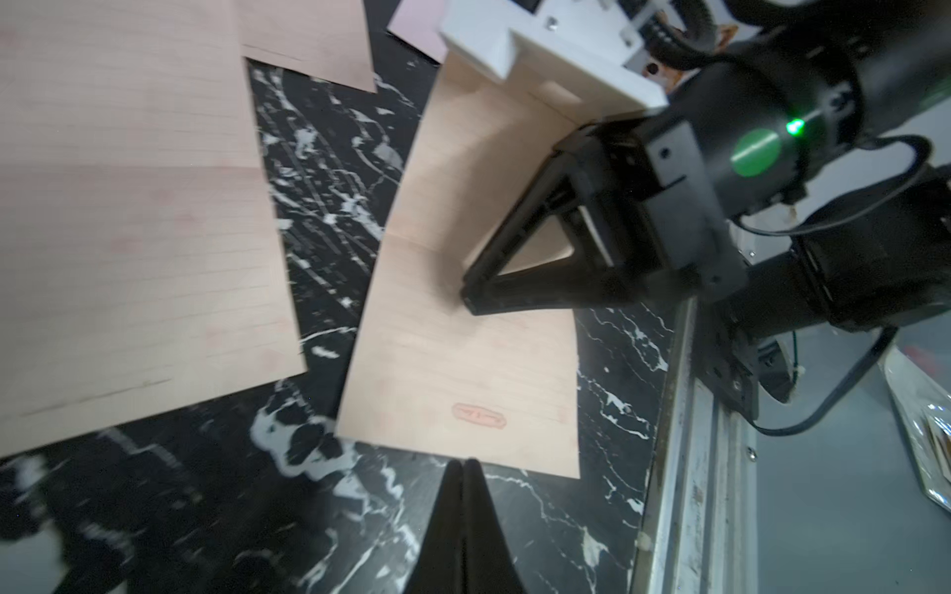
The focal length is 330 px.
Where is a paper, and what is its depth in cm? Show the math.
Position in the image: (305, 35)
Endpoints: (242, 46), (369, 46)
Size in pixels = 369 − 242 = 127 px
True size ≈ 8.0 cm
Depth = focal length × true size ÷ size in pixels = 330 × 8.0 ÷ 127 = 20.8 cm
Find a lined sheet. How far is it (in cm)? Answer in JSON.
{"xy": [460, 384], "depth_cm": 17.7}
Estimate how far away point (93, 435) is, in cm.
11.1
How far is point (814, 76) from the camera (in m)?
0.11
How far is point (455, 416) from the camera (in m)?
0.17
